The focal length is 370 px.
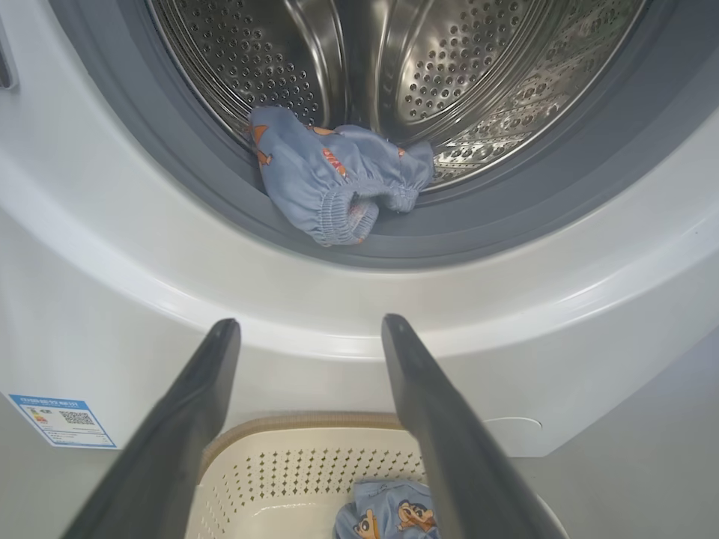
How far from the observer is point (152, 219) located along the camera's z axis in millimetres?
203

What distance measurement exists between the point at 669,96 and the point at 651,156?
0.032m

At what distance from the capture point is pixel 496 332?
29.4 cm

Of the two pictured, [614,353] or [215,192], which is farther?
[614,353]

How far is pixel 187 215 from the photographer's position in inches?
8.11

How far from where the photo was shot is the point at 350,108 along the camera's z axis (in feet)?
1.753

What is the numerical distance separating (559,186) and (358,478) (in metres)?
0.335

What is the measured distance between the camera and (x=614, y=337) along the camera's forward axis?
0.302 meters

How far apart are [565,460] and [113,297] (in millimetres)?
554

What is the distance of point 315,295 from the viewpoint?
259 mm

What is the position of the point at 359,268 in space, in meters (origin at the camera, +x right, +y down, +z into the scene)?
(0.000, -0.001, 0.249)

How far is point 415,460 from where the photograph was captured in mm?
377

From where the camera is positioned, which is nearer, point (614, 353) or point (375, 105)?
point (614, 353)

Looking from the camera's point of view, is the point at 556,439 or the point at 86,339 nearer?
the point at 86,339

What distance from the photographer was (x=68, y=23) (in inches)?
5.42

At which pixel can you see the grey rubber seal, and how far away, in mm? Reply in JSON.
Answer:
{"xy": [201, 172], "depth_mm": 191}

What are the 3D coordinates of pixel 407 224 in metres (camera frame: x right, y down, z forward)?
(0.031, -0.030, 0.254)

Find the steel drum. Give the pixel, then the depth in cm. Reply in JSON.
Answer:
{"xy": [442, 74], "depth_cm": 52.0}

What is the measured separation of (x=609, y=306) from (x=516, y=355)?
2.85 inches
